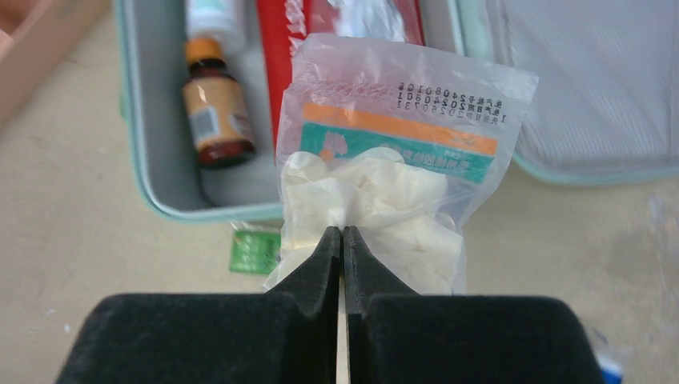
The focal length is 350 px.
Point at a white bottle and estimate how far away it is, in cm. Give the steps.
Position in the image: (215, 16)
Edge pixels: (186, 27), (245, 27)
Span in the image = 245 − 186 = 59 px
Real span ≈ 4.4 cm
Distance = focal length × real span / span in the image = 350 × 4.4 / 59 = 26.1 cm
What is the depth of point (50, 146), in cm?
31.4
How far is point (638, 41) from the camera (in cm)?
24.7
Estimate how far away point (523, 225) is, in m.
0.288
